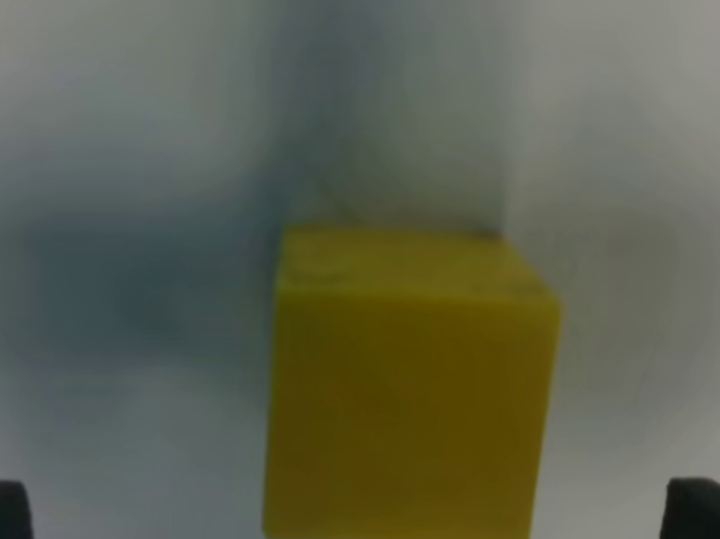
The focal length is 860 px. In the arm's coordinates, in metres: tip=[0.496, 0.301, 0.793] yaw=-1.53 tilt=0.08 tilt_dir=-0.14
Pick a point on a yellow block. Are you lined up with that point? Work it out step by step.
Yellow block: pixel (416, 339)
Where the gripper would land: (356, 499)
Gap right in the picture: about 0.008 m
Gap up in the picture: about 0.025 m
Picture right, in the arm's axes = (cos(yaw), sin(yaw)) = (cos(-1.53), sin(-1.53)) = (0.041, -0.999)
Picture up, in the arm's axes = (-sin(yaw), cos(yaw)) = (0.999, 0.041)
Move = gap right * picture right + gap up * picture up = 0.008 * (0.041, -0.999) + 0.025 * (0.999, 0.041) = (0.025, -0.007) m
Target = tip + move = (0.496, 0.301) + (0.025, -0.007) = (0.521, 0.294) m
Distance to move = sqrt(0.025^2 + (-0.007)^2) = 0.026 m
Lined up (within 0.02 m)? 0.026 >= 0.02, so no
